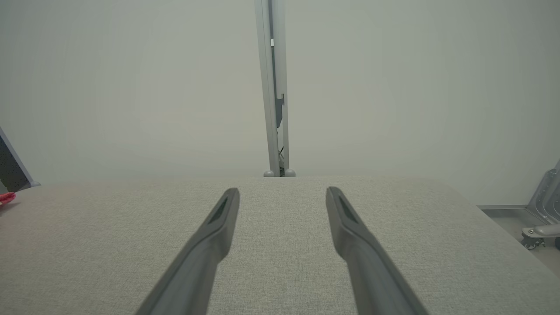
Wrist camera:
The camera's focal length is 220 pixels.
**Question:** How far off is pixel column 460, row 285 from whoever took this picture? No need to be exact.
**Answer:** That's 9 in.

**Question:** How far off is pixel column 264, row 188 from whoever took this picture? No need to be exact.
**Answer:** That's 17 in.

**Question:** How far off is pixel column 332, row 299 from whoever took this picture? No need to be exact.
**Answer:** That's 9 in.

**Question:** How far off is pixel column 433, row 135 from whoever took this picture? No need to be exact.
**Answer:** That's 27 in.

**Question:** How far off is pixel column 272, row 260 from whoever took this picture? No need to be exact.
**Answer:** That's 10 in.

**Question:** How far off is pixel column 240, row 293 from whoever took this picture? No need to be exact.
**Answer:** That's 9 in.

